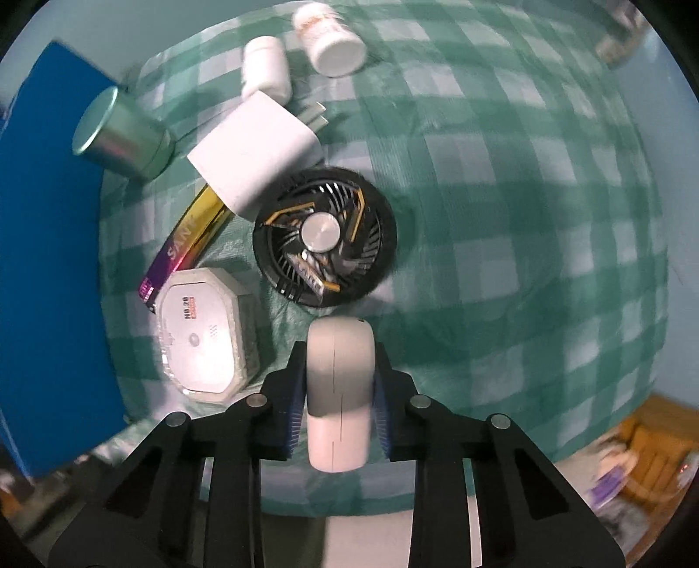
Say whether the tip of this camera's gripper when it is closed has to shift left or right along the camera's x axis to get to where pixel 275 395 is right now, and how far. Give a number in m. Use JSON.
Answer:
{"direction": "left", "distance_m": 0.022}

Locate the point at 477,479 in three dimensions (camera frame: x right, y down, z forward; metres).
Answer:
(0.039, 0.055, 0.053)

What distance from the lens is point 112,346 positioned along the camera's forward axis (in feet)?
0.423

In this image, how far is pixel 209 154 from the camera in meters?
0.095

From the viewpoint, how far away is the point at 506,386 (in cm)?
11.4

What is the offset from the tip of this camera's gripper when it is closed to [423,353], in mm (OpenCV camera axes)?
(39, -4, -11)

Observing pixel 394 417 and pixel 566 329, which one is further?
pixel 566 329

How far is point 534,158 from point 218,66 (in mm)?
201

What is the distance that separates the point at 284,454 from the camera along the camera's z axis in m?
0.061

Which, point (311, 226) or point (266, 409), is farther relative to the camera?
point (311, 226)

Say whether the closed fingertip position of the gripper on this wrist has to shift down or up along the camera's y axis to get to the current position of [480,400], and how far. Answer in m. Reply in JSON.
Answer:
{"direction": "down", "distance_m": 0.024}

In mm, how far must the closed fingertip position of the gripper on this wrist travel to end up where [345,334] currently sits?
31

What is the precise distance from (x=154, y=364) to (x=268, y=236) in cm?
10.6

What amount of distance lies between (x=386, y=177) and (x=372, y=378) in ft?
0.286

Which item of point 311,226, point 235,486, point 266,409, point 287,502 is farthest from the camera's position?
point 287,502

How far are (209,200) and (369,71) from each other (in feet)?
0.362

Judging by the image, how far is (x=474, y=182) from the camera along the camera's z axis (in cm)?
11.2

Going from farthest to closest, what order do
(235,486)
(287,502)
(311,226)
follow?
(287,502), (311,226), (235,486)

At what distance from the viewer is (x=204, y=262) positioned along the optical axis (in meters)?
0.124

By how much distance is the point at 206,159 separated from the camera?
95 mm

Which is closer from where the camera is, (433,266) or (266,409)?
(266,409)

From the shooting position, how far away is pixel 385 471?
118 millimetres

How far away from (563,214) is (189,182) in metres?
0.207

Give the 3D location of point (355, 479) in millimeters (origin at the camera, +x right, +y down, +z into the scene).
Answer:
(9, 109, 119)

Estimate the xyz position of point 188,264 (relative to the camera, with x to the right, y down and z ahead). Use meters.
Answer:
(-0.077, -0.009, 0.122)

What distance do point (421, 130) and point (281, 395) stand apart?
130 mm

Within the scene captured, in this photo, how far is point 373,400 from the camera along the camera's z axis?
3.99 inches
